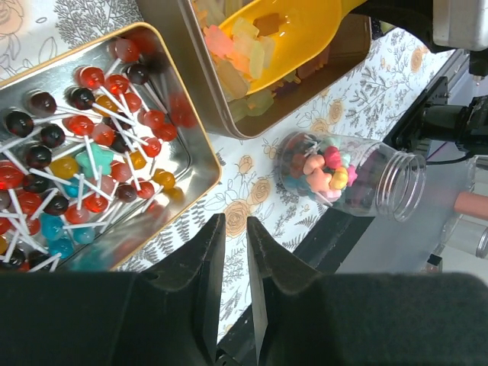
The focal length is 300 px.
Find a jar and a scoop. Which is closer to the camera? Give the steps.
Jar: at (356, 175), depth ≈ 27.3 cm
Scoop: at (310, 24), depth ≈ 24.2 cm
Comparison: 24.2 < 27.3
Closer to the camera: scoop
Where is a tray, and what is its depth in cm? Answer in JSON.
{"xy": [187, 156], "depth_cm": 25.3}
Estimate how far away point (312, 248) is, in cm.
41.9
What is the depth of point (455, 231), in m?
0.806
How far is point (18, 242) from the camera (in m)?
0.191
